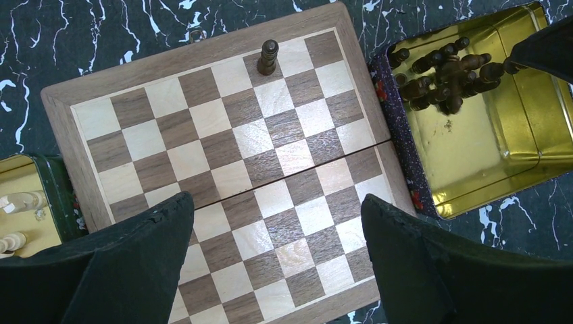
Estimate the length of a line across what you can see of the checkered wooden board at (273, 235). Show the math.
Real size ≈ 12.0 cm
Edge pixels: (257, 188), (300, 308)
Size in the image = sqrt((300 - 257)^2 + (308 - 188)^2) = 127 px
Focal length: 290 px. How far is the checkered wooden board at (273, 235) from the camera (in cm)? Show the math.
Distance from the camera = focal length * real size / size in the image = 290 * 12.0 / 127 = 27.4 cm
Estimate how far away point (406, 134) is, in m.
0.26
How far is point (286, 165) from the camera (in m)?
0.27
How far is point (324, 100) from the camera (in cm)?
27.7
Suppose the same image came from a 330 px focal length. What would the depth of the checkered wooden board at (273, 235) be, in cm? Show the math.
Distance from the camera = focal length * real size / size in the image = 330 * 12.0 / 127 = 31.2 cm
